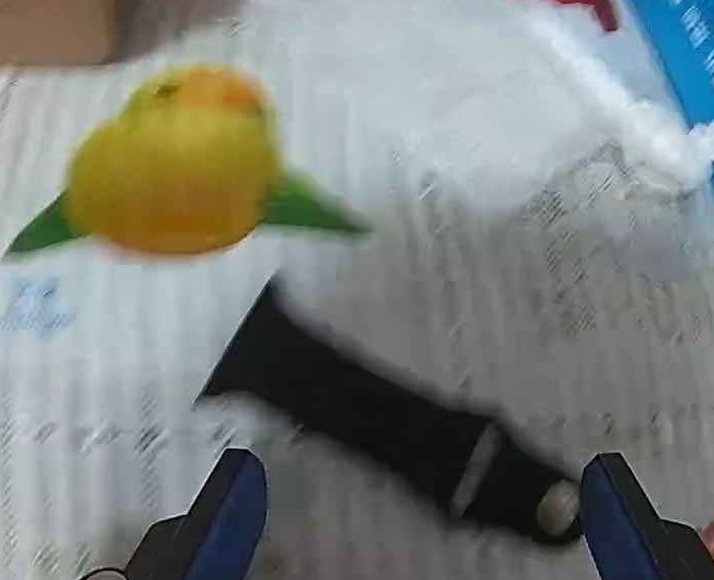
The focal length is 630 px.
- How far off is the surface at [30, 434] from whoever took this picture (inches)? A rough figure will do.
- 4 in
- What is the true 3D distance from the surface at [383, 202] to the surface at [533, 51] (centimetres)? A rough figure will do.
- 9 cm
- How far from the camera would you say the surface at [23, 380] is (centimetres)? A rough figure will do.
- 12 cm
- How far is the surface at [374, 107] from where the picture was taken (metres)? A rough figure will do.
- 0.17 m
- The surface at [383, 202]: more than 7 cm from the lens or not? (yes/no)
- Yes
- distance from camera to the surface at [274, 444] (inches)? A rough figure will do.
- 5 in
